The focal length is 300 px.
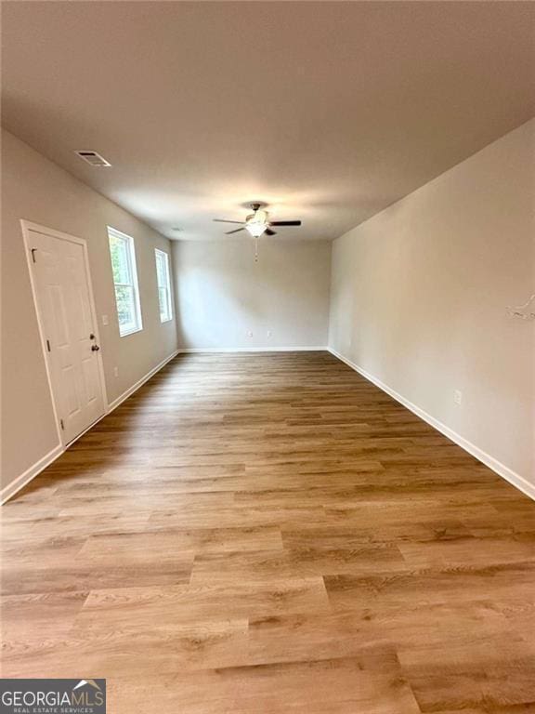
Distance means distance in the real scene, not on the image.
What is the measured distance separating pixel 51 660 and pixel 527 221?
3.64 metres

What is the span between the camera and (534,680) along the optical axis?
1130 millimetres

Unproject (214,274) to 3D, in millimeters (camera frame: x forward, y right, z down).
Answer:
(6859, -1235, -1900)

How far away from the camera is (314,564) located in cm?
161

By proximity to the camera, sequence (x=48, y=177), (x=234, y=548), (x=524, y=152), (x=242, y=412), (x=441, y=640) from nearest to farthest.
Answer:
1. (x=441, y=640)
2. (x=234, y=548)
3. (x=524, y=152)
4. (x=48, y=177)
5. (x=242, y=412)

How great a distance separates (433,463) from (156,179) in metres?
3.83

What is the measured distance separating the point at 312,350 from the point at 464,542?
5.76 metres

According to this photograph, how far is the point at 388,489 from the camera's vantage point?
7.30 feet

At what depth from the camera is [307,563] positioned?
5.30 ft

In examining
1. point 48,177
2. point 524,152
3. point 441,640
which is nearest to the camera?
point 441,640

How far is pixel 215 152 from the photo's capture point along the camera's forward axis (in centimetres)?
252

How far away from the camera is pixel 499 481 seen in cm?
232

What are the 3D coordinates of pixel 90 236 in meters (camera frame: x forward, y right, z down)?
(3.35, -2.00, -1.36)

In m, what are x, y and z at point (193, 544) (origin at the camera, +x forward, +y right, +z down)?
(1.75, -0.44, 1.10)

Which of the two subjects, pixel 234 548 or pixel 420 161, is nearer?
pixel 234 548

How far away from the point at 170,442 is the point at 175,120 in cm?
266

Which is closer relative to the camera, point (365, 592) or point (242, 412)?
point (365, 592)

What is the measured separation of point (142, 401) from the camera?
4094 mm

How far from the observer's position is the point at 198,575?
61.2 inches

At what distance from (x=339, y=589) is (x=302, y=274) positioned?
249 inches

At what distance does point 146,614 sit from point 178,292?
633 centimetres

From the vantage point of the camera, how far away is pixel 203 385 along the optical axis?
4734 mm

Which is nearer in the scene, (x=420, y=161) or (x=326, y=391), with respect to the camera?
(x=420, y=161)
